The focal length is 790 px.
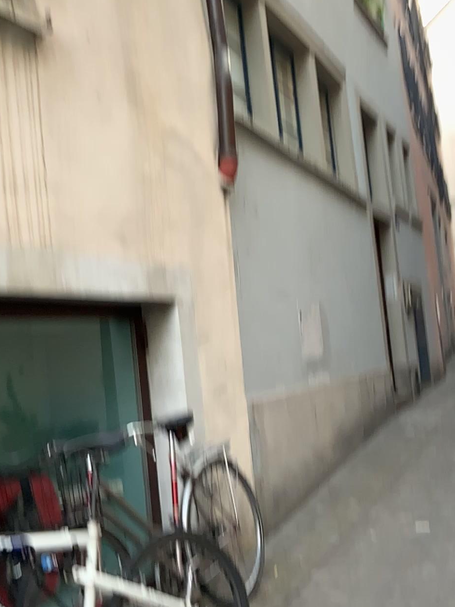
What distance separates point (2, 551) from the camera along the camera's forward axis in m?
2.60

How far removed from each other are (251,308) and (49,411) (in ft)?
4.83

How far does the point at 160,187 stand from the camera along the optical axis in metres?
3.99

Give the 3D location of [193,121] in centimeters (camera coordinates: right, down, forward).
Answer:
(-19, -103, 449)

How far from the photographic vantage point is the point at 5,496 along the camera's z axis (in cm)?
285

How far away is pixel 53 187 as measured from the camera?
325 centimetres

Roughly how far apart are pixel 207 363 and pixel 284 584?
1193 millimetres

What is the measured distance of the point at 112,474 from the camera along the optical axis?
3916 mm

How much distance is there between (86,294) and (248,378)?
1664 millimetres

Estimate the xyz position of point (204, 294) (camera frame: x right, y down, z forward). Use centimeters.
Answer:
(-13, -5, 433)

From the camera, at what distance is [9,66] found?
311cm

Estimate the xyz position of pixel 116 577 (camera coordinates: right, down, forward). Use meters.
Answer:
(-0.46, 1.13, 3.28)

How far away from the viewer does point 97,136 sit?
3552mm

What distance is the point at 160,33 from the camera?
4226 mm

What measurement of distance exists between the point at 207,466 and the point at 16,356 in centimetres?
112

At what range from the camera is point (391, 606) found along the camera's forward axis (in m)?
3.46
